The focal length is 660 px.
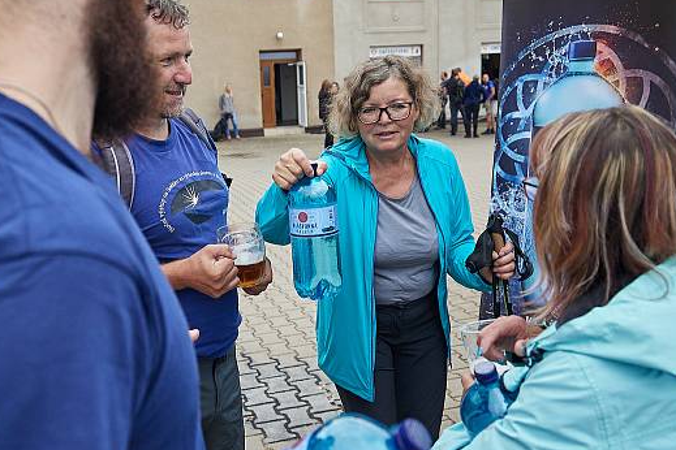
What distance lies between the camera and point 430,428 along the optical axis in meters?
3.04

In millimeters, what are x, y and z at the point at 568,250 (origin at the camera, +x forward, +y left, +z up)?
(1630, -542, -60)

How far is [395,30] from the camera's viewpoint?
22471 millimetres

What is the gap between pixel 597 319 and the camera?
1414mm

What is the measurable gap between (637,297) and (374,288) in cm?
152

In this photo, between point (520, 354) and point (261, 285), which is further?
point (261, 285)

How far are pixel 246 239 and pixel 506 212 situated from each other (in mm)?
2709

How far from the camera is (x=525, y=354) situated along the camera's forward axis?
6.41 ft

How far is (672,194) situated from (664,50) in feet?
8.22

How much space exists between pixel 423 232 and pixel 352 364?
65 centimetres

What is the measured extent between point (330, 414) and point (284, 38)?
18.9 m

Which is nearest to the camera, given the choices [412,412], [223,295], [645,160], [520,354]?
[645,160]

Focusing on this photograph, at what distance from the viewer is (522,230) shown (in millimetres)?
4424

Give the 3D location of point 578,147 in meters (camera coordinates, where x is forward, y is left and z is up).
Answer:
(1.59, -0.55, 0.18)

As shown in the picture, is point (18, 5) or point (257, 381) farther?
point (257, 381)

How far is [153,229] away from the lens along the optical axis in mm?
2270

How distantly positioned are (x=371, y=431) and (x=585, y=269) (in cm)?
79

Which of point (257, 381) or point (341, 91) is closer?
point (341, 91)

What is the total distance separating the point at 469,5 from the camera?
2295cm

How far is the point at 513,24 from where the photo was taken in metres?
4.57

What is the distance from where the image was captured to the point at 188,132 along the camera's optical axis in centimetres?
256

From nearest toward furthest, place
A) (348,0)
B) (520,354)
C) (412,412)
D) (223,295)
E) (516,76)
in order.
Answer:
(520,354), (223,295), (412,412), (516,76), (348,0)

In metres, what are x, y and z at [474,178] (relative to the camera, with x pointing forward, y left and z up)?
(13.03, -2.60, 0.89)
